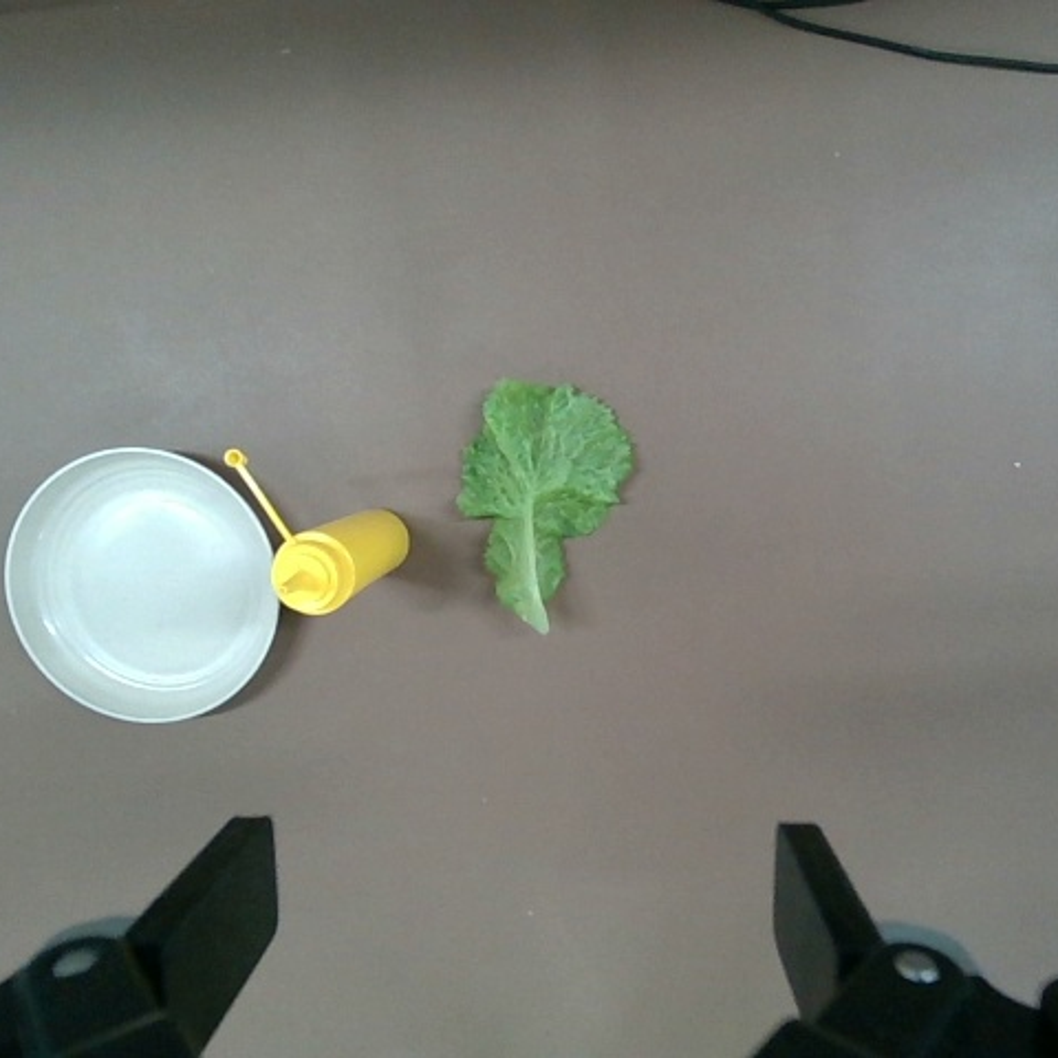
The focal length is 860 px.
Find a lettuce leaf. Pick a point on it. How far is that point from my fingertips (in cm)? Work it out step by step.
Where the fingertips would meet: pixel (533, 843), depth ≈ 16.4 cm
Lettuce leaf: pixel (547, 463), depth ≈ 58.9 cm
Forward = object depth - fingertip depth = 58.9 - 16.4 = 42.5 cm
Right of the fingertips ≈ -1.8 cm
Down from the fingertips ≈ -10.7 cm
Straight-line distance = √(forward² + right² + down²) = √(42.5² + (-1.8)² + (-10.7)²) = 43.9 cm
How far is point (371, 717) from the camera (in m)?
0.63
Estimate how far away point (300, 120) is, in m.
0.58
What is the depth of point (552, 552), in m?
0.60
